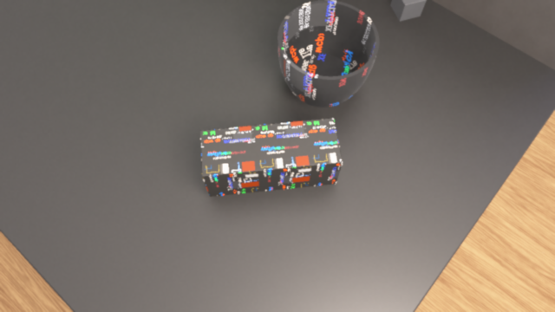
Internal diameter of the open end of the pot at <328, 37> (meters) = 0.123
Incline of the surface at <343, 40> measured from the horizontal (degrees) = 76
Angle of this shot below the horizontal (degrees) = 64
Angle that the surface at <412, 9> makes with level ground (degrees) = 90
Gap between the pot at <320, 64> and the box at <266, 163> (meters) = 0.042
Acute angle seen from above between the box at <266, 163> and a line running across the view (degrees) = 6
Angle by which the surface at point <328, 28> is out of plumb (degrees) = 9
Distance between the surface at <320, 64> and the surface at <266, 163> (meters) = 0.221
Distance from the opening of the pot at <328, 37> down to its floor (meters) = 0.089
